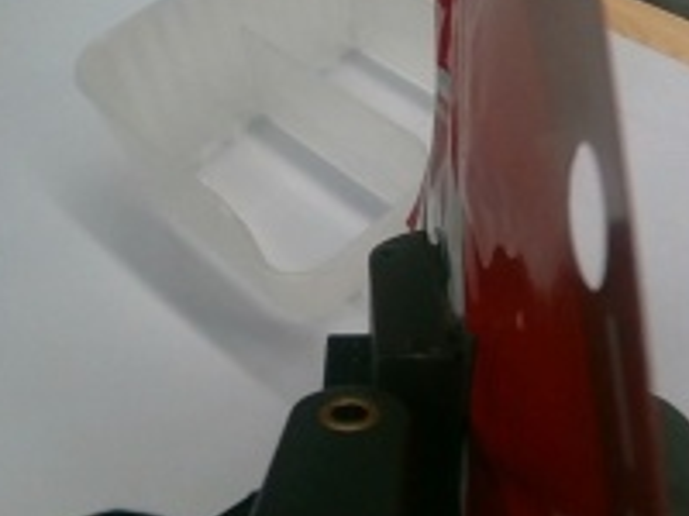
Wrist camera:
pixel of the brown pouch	No brown pouch in this image
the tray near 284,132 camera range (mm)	418
